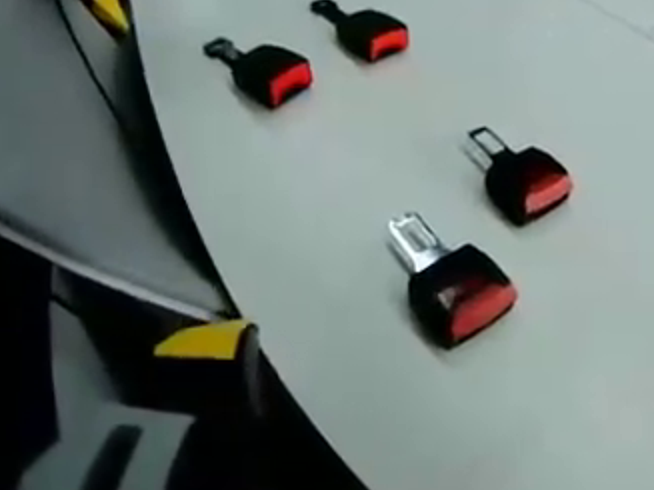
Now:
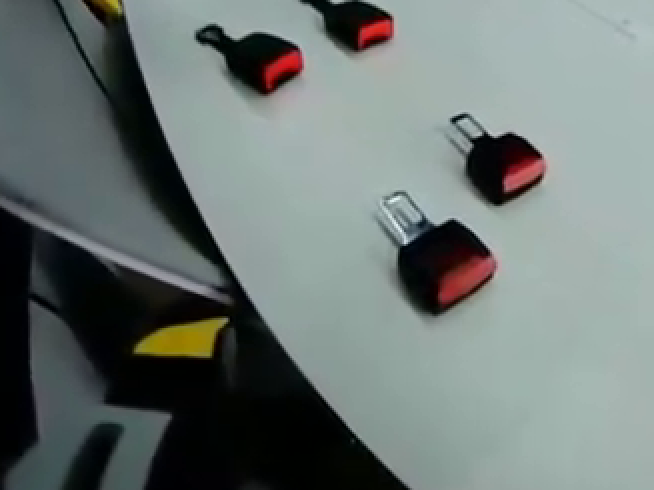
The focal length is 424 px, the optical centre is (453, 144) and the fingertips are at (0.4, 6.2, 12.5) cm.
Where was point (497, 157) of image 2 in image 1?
[518, 174]
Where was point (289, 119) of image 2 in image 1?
[297, 134]
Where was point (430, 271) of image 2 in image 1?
[444, 301]
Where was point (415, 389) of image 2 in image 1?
[423, 429]
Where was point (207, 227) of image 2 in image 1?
[206, 248]
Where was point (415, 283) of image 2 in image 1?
[426, 314]
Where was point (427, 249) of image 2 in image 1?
[440, 276]
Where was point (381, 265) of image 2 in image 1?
[390, 294]
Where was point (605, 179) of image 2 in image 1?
[634, 194]
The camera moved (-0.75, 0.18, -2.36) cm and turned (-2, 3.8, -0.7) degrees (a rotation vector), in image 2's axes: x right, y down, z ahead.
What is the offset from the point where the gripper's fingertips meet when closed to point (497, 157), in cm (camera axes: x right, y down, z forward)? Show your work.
In image 1: (518, 174)
Lens distortion: small
Corrected for the turn = (518, 174) rotated by (2, -3.8, 0.7) degrees = (489, 160)
Parallax in x = 489 - 497 = -8 px, too small to triangulate
Estimated depth ≈ 31.3 cm
Right of the camera = (x - centre x) * depth / focal length = (497 - 453) * 31.3 / 424 = 3.2 cm
Down from the camera = (y - centre y) * depth / focal length = (157 - 144) * 31.3 / 424 = 1.0 cm
Offset = (right, down, depth) - fingertips = (3.2, 1.0, 31.3) - (0.4, 6.2, 12.5) = (2.8, -5.2, 18.8) cm
Between the fingers? no
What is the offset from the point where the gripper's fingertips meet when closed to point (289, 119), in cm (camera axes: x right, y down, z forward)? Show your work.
In image 1: (297, 134)
Lens distortion: too large to triangulate
Estimated depth ≈ 33.7 cm
Right of the camera ≈ -13.8 cm
Down from the camera ≈ -2.2 cm
Offset = (right, down, depth) - fingertips = (-13.8, -2.2, 33.7) - (0.4, 6.2, 12.5) = (-14.2, -8.4, 21.2) cm
Between the fingers? no
